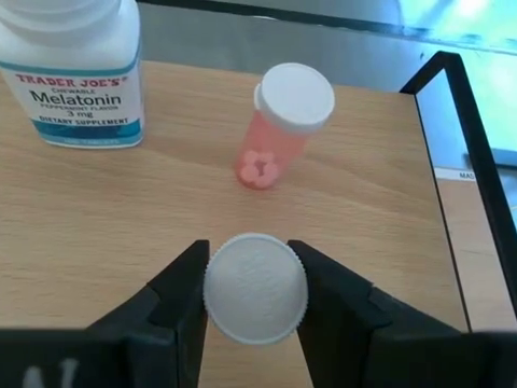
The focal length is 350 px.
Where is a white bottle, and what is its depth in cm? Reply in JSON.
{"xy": [63, 42], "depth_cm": 11.3}
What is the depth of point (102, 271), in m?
0.146
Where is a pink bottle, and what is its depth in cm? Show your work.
Pixel: (292, 93)
Edge pixels: (255, 108), (304, 146)
Size in the image = √((304 − 255)² + (146 − 108)²) = 62 px
Actual size ≈ 2.3 cm
Distance = focal length × actual size ÷ size in the image = 350 × 2.3 ÷ 62 = 13.0 cm
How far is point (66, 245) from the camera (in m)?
0.148
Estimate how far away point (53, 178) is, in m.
0.161
